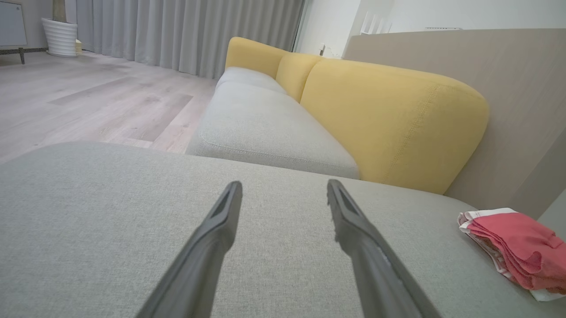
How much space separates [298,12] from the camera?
3.246m

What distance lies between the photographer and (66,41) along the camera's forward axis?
2.298m

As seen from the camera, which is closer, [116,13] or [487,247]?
[487,247]

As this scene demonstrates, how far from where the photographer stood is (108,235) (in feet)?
0.727

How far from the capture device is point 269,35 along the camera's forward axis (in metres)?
3.330

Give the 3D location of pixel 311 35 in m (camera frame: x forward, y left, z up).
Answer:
(2.650, -0.349, 1.659)

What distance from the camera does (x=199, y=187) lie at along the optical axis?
1.088 feet

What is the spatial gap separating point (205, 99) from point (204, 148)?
6.199ft

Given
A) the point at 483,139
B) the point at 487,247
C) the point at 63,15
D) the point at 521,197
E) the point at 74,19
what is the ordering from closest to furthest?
the point at 487,247, the point at 521,197, the point at 483,139, the point at 63,15, the point at 74,19

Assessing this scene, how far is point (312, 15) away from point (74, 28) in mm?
2811

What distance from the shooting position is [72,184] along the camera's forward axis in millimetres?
275

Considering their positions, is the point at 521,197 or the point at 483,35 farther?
the point at 483,35

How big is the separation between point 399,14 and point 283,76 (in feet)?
3.705

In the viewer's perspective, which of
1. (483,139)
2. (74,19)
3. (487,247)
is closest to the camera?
(487,247)

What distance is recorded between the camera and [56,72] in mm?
1793

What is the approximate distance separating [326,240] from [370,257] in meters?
0.243

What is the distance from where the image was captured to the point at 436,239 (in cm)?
36.7

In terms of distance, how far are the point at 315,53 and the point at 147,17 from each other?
8.156ft

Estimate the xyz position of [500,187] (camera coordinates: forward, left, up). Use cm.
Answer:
(63.9, -67.2, -6.1)

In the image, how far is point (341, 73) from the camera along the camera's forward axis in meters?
1.097

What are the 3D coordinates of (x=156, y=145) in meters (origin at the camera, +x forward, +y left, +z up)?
(1.152, 0.682, 0.126)

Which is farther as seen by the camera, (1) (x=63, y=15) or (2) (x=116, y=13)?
(2) (x=116, y=13)

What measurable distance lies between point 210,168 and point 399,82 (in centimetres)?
68.1
